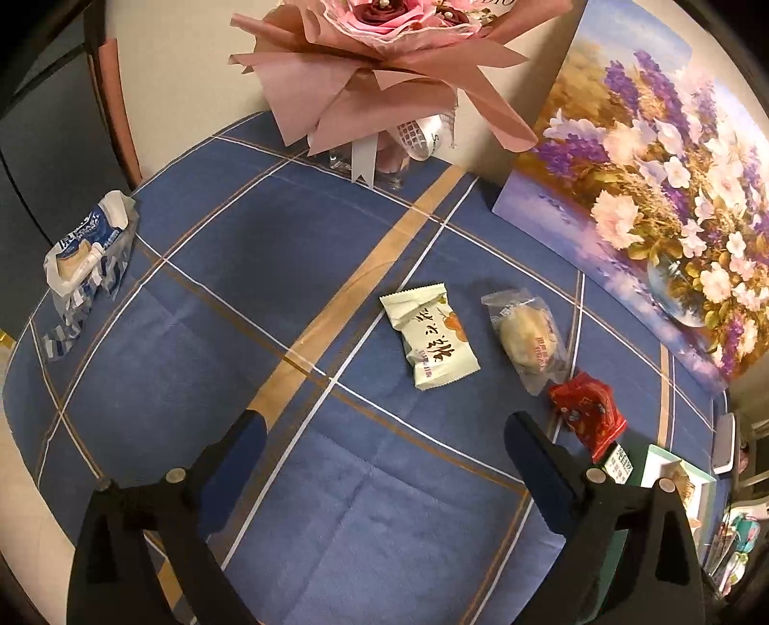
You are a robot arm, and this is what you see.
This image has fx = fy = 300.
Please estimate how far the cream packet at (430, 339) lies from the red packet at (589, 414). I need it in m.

Roughly 0.161 metres in a straight line.

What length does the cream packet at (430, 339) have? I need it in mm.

I'd guess 91 millimetres.

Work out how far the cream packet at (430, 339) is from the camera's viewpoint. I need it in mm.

Its depth is about 238 millimetres.

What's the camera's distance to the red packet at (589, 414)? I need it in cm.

Approximately 20.7 centimetres.

